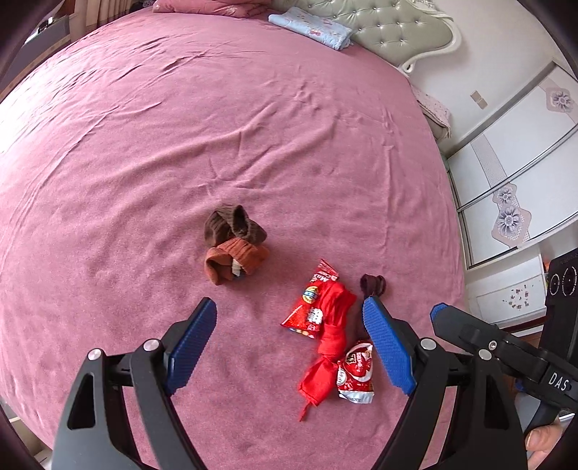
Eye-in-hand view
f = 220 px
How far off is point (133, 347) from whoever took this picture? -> 19.2cm
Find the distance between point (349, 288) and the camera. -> 32.6cm
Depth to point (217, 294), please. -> 25.6cm
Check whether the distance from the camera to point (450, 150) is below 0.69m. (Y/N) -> N
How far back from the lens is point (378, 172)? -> 46.2cm
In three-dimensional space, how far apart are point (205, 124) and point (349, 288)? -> 37.6cm
